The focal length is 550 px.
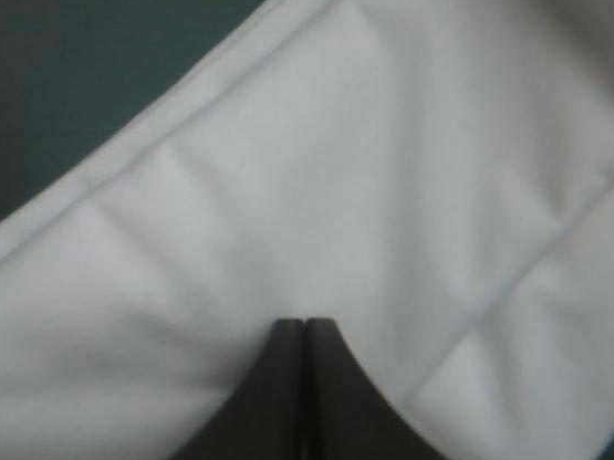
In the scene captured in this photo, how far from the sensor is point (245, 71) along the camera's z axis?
4.94 inches

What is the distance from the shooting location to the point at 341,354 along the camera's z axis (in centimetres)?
9.9

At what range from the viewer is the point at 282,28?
5.04 inches

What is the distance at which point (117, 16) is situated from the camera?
11.7cm

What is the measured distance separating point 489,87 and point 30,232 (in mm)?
114

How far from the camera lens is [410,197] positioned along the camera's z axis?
0.433 feet

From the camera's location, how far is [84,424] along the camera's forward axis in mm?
107

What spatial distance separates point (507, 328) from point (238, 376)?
6.8cm

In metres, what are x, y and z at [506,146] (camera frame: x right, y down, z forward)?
(0.051, -0.022, 0.141)

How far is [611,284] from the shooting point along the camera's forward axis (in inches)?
5.69

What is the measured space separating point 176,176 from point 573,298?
0.10 m

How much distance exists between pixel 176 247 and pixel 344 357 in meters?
0.04

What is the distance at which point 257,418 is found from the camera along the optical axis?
0.261 feet

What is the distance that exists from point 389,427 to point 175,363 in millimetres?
53

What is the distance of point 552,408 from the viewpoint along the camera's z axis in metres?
0.14

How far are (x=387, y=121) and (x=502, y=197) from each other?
1.41 inches

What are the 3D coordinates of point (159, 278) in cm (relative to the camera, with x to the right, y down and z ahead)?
(-3.0, 1.0, 11.2)

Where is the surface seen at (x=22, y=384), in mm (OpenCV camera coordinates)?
(-54, 29, 105)
